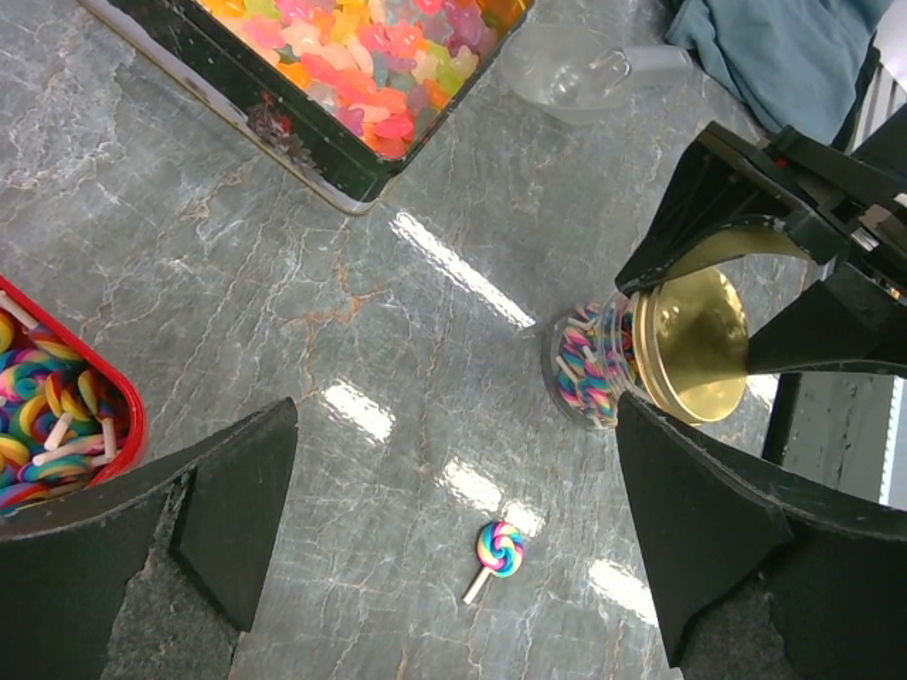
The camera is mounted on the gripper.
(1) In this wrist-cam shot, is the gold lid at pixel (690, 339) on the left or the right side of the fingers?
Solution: right
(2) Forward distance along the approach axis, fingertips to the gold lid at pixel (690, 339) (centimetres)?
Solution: 9.2 centimetres
